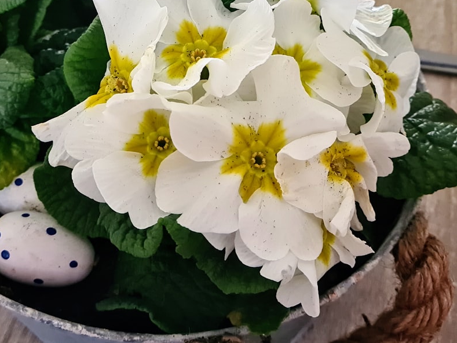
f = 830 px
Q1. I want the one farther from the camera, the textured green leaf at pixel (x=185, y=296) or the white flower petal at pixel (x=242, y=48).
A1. The textured green leaf

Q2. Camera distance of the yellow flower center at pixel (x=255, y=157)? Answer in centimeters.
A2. 23.1 centimeters

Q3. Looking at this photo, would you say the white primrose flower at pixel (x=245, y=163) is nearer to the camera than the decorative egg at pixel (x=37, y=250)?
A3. Yes

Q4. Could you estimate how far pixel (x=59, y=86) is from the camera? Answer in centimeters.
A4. 29.3 centimeters

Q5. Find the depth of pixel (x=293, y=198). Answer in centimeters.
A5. 22.5 centimeters

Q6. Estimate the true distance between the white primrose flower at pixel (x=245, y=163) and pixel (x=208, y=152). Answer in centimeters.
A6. 1.2 centimeters

